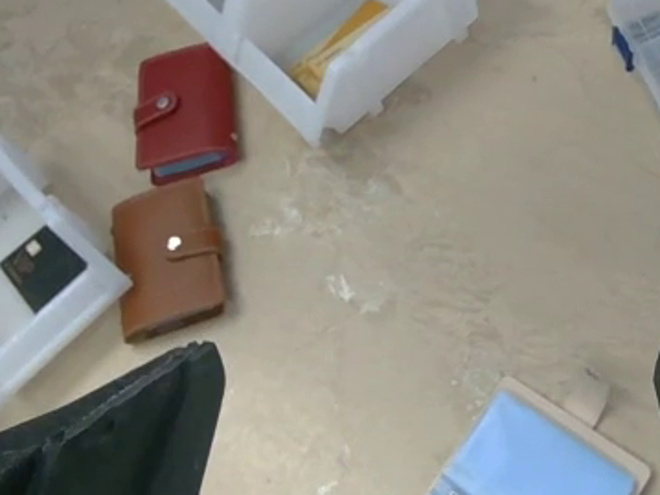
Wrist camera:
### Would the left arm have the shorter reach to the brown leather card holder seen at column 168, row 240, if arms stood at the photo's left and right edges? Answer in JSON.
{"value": "yes"}

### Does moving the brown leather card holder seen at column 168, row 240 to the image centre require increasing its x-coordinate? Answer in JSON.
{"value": "yes"}

